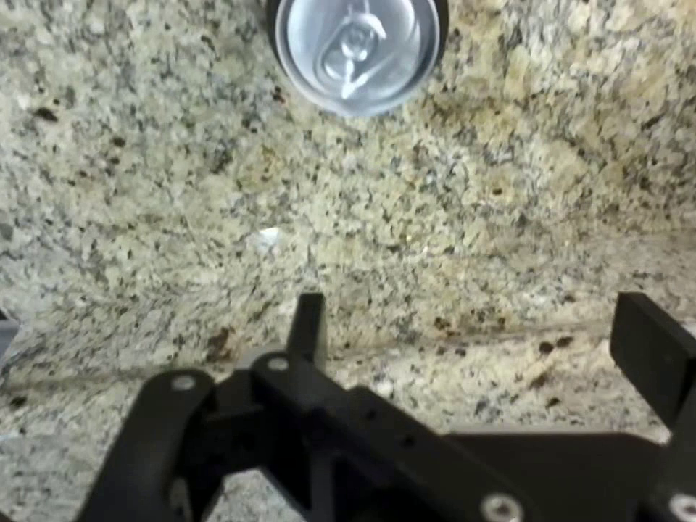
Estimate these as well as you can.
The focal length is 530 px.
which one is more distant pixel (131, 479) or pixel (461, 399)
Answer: Pixel (461, 399)
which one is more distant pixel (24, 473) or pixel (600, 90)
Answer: Pixel (24, 473)
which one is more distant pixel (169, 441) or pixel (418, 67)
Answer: Pixel (418, 67)
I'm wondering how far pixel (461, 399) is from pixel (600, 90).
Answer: 20.2 cm
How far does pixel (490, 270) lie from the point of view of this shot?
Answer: 38.0 cm
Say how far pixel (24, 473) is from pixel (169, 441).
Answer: 36.5 cm
